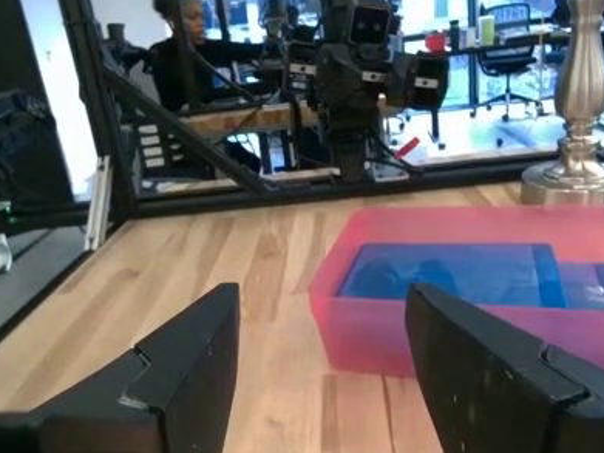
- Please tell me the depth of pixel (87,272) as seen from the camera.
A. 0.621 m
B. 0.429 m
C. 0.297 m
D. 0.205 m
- A
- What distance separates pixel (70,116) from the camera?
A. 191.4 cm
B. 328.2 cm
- B
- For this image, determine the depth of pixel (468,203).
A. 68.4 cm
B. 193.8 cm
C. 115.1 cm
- A
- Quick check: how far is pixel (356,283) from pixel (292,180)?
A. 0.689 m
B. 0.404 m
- B
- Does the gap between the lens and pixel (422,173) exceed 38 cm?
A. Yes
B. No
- A
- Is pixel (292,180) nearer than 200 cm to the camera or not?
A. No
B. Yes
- B
